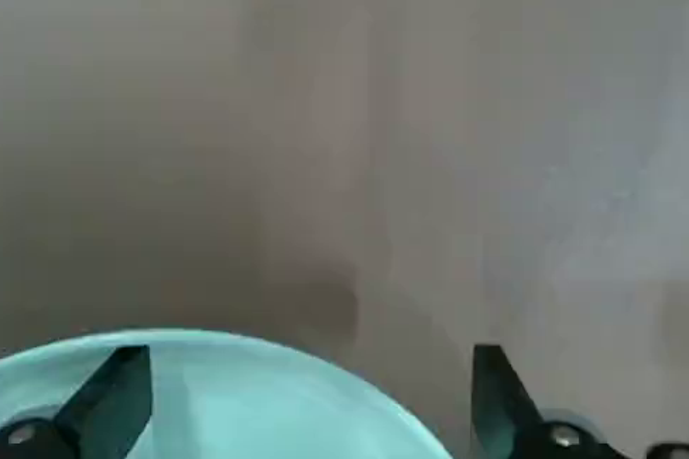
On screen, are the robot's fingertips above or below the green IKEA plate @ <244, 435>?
Above.
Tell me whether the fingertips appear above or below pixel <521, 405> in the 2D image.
Above.
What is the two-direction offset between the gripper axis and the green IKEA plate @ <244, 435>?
Left by 0.019 metres, then down by 0.022 metres.
